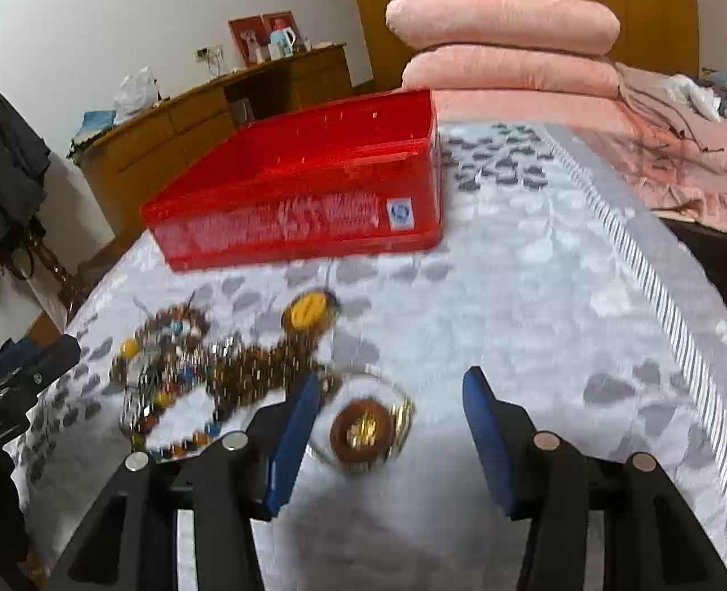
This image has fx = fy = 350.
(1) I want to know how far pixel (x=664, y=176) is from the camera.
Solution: 0.513 m
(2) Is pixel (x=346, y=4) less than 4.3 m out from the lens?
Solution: yes
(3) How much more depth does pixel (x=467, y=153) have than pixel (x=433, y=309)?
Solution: 0.150 m
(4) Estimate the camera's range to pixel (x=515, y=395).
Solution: 0.134 m
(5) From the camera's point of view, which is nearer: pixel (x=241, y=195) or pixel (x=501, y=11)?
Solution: pixel (x=241, y=195)
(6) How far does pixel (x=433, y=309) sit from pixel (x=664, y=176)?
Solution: 0.751 m
